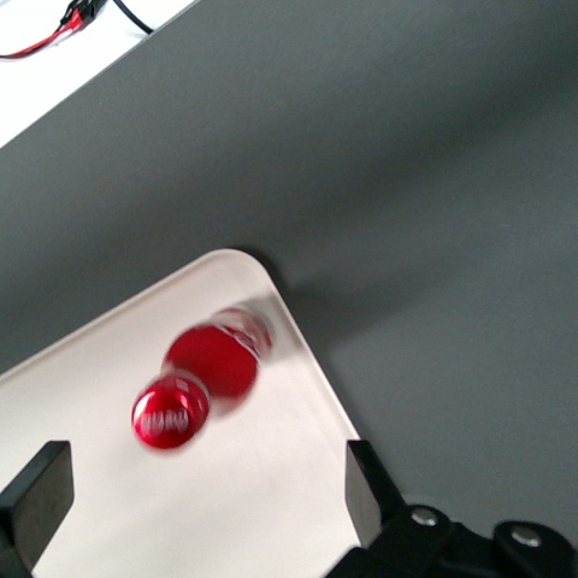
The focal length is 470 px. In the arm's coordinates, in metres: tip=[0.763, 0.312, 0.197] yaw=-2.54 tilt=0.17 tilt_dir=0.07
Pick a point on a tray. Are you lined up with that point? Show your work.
Tray: at (83, 481)
Going straight down, the gripper lands at: (239, 386)
Gap right in the image ≈ -0.147 m
Gap up in the image ≈ -0.109 m
Image right, in the arm's axes = (cos(yaw), sin(yaw)) = (cos(-2.54), sin(-2.54)) = (-0.824, -0.566)
Image up, in the arm's axes = (-sin(yaw), cos(yaw)) = (0.566, -0.824)
Move = gap right × image right + gap up × image up = -0.147 × (-0.824, -0.566) + (-0.109) × (0.566, -0.824) = (0.059, 0.173) m
Target = tip + move = (0.763, 0.312) + (0.059, 0.173) = (0.822, 0.485) m
Length of the move = √(0.059² + 0.173²) = 0.183 m
Lined up (within 0.02 m)? 0.183 ≥ 0.02, so no
